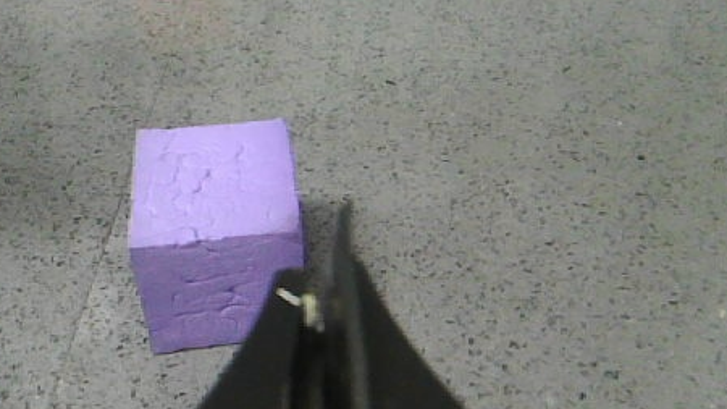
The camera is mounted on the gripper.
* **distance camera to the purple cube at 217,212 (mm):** 274
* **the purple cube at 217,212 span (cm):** 8.2
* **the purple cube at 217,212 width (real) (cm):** 5.7
